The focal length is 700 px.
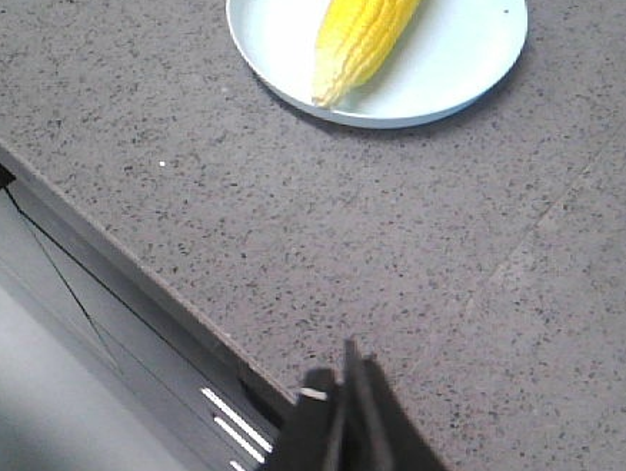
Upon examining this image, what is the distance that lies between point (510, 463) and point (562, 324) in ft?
0.245

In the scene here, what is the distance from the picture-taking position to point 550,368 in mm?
331

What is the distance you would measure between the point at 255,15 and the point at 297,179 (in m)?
0.125

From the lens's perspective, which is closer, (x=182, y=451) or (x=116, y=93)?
(x=116, y=93)

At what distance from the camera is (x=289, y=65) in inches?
16.69

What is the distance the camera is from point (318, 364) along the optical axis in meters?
0.331

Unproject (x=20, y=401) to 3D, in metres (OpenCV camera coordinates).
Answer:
(-0.504, 0.286, 1.244)

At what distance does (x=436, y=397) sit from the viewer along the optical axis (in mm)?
324

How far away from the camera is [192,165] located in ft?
1.283

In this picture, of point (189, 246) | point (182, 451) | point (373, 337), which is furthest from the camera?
point (182, 451)

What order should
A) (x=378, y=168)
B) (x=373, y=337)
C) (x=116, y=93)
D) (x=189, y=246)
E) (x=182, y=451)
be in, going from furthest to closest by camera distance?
(x=182, y=451) > (x=116, y=93) > (x=378, y=168) > (x=189, y=246) > (x=373, y=337)

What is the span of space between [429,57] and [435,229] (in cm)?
12.2

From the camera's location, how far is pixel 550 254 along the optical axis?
0.364 m

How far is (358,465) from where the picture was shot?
89 millimetres

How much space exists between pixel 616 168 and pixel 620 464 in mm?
166

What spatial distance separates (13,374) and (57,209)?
98.1 cm

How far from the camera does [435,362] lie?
0.332 metres

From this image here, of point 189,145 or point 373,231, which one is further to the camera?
point 189,145

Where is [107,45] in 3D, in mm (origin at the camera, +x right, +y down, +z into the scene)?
(-126, -117, 438)

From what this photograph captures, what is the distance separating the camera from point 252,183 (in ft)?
1.264

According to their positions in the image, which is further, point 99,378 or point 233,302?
point 99,378

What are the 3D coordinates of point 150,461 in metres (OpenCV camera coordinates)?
(-0.270, 0.377, 1.196)

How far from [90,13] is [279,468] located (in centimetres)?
42.8
